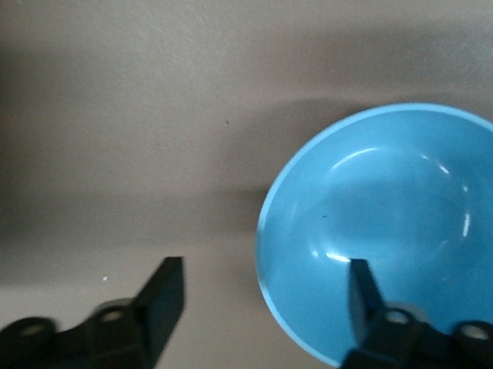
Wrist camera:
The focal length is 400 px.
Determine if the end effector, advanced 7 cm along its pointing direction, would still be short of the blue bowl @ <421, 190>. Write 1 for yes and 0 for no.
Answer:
0
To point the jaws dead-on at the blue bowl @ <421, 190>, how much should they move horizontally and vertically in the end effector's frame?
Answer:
right 8.1 cm, then up 3.1 cm
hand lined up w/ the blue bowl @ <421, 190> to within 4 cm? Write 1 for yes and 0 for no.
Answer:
0
